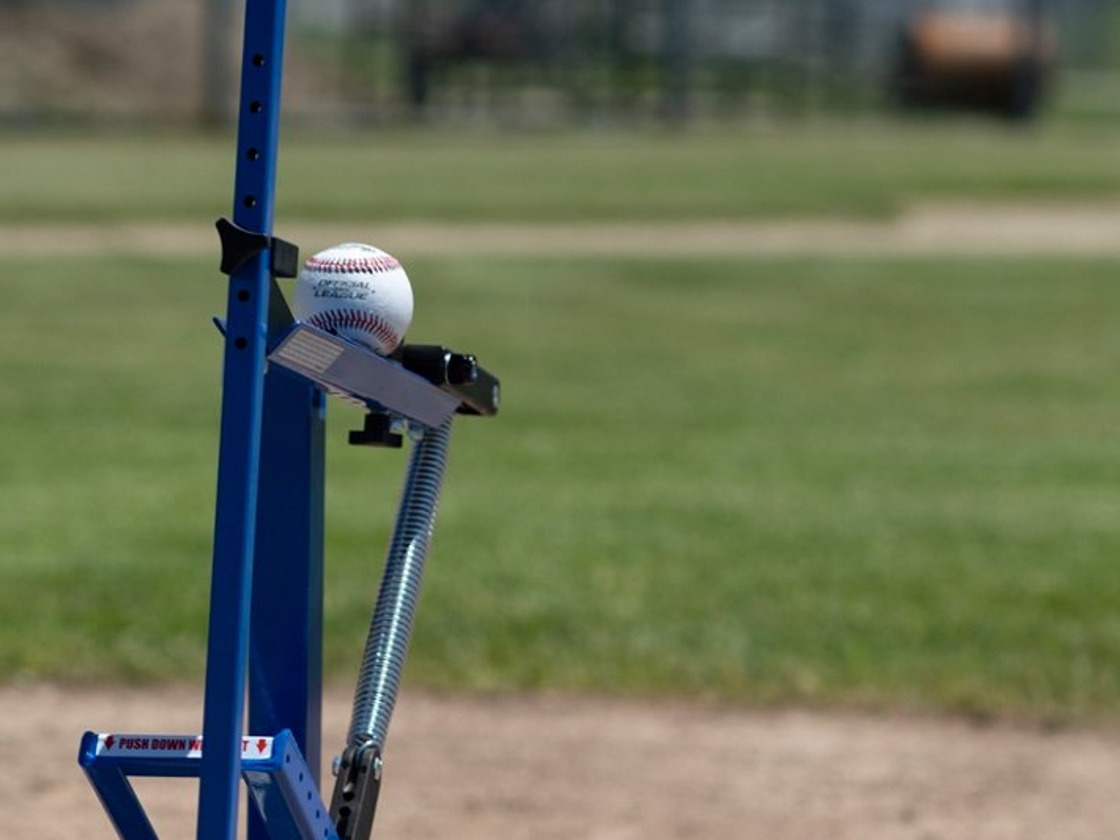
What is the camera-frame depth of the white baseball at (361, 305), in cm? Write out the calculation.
Edge pixels: (298, 274), (413, 316)
Real span across the line of sight ≈ 16.3 cm
Span in the image = √((413 - 298)² + (316 - 274)²) = 122 px
Focal length ≈ 2960 px
Distance = focal length × real span / span in the image = 2960 × 16.3 / 122 = 395.5 cm
